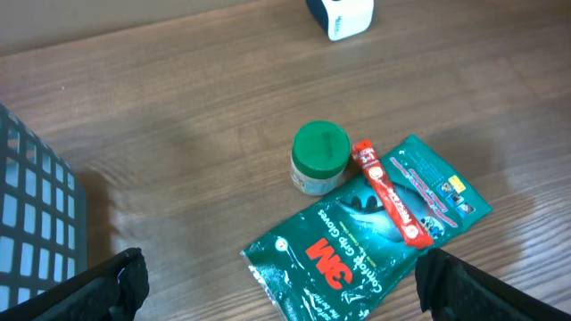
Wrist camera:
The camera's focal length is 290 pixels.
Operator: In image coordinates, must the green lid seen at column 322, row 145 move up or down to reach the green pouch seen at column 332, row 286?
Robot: down
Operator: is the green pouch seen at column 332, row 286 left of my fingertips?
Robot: no
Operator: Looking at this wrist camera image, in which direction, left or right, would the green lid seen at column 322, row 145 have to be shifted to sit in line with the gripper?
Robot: left
